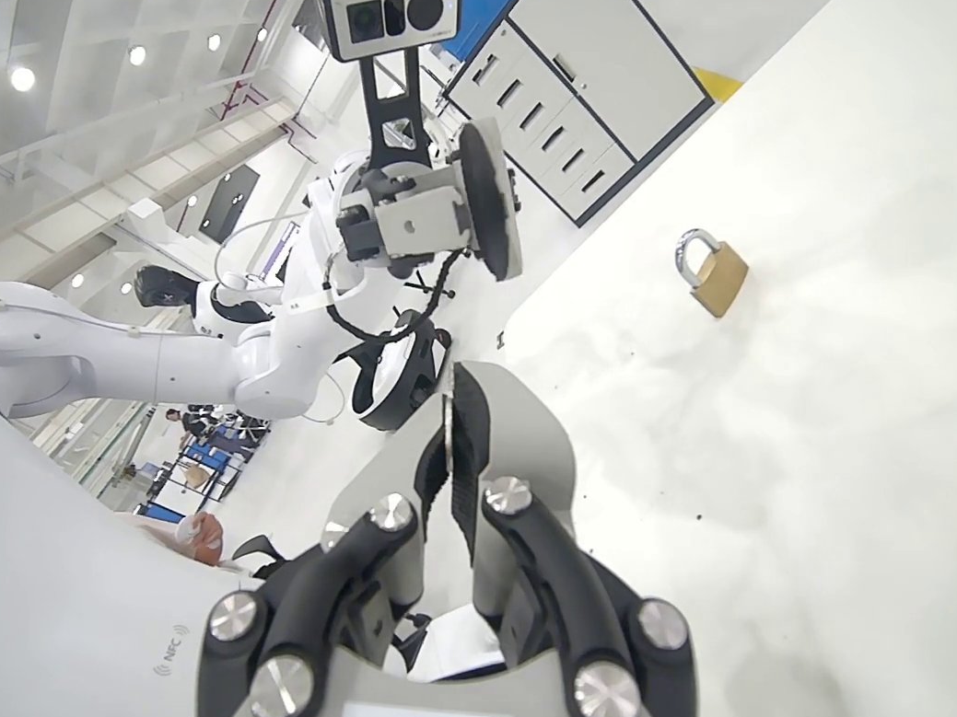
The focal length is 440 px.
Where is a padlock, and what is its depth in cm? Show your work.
Location: (712, 272)
Edges: (690, 288), (729, 246)
Span in the image = sqrt((729 - 690)^2 + (288 - 246)^2) = 57 px
Real span: about 4.0 cm
Depth = focal length * real span / span in the image = 440 * 4.0 / 57 = 30.9 cm
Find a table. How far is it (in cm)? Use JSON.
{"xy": [847, 408], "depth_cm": 22.3}
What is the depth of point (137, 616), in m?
0.322
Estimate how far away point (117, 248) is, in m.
4.301
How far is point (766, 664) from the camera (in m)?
0.197
